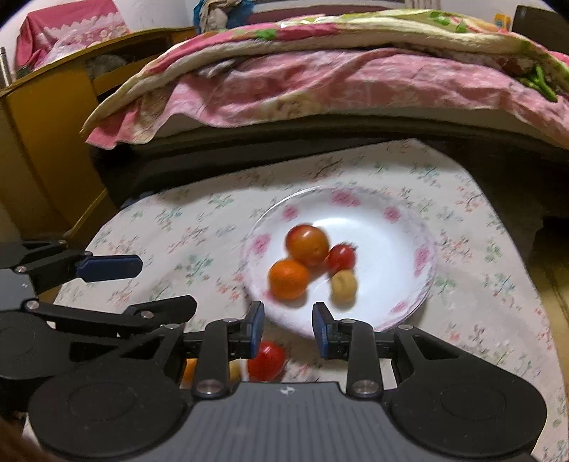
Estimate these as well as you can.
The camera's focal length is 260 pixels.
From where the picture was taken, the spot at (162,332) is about 0.09 m away.
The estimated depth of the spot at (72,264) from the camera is 0.13 m.
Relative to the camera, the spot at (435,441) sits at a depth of 0.03 m.
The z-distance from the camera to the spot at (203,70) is 0.31 m.
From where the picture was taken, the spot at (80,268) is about 0.14 m away.
